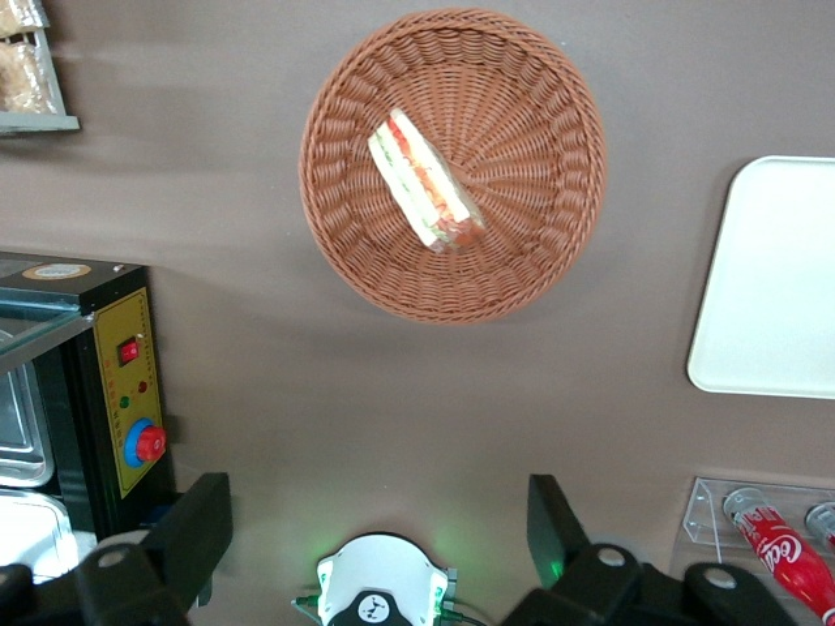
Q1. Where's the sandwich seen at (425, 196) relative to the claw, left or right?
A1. right

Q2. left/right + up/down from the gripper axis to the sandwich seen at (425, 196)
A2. 0.018 m to the right, 0.112 m up

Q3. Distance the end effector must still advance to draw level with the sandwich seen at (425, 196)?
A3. 0.297 m

